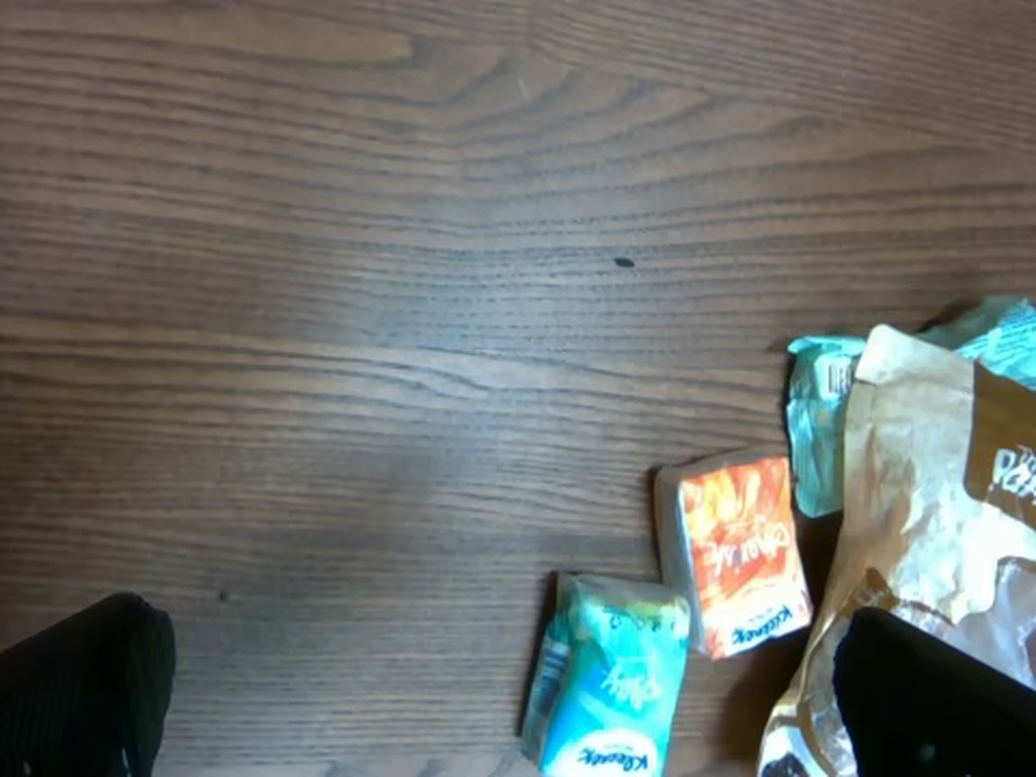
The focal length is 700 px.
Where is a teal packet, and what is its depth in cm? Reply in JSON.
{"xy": [614, 650], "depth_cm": 25.8}
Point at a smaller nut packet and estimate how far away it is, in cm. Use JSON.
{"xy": [724, 514], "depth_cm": 27.7}
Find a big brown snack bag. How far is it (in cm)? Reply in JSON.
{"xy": [1017, 519], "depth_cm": 25.7}
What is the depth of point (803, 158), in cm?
31.4
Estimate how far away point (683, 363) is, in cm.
30.0
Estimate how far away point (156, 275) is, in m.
0.252
